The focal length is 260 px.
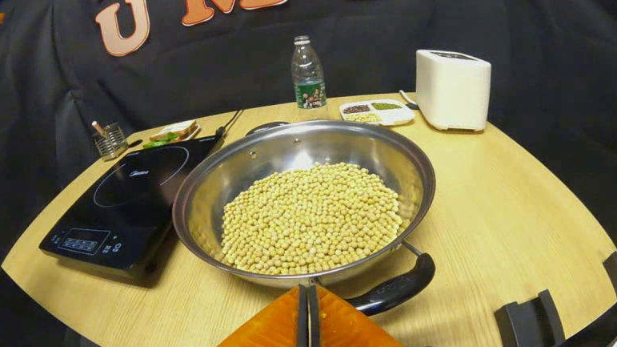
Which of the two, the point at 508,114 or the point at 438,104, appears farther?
the point at 508,114

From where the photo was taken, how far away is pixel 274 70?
73.1 centimetres

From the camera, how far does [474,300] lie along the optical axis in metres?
0.150

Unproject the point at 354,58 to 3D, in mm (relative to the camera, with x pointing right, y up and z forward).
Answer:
(142, 404, 708)

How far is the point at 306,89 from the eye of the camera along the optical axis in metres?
0.450

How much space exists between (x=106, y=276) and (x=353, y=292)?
0.284 m

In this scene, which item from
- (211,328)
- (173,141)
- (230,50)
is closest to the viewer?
(211,328)

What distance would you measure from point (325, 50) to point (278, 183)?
1.926 feet

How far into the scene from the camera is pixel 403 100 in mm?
646

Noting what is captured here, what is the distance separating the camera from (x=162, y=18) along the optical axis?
59.8 centimetres

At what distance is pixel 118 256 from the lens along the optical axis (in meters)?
0.190

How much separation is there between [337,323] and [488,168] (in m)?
0.341

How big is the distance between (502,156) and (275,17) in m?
0.710

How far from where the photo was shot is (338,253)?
0.212m

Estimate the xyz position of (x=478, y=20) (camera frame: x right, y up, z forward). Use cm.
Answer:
(57.3, 58.7, 55.9)

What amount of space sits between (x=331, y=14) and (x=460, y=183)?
2.153 feet

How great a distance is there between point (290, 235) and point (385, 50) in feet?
2.365

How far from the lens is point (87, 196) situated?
0.310 metres

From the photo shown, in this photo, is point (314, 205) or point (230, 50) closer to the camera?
point (314, 205)

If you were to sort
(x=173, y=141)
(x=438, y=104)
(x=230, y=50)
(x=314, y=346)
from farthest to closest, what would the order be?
1. (x=230, y=50)
2. (x=173, y=141)
3. (x=438, y=104)
4. (x=314, y=346)

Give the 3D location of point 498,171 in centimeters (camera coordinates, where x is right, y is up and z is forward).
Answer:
(27.8, 0.6, 29.9)

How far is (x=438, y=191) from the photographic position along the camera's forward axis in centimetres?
28.7

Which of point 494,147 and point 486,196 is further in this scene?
point 494,147
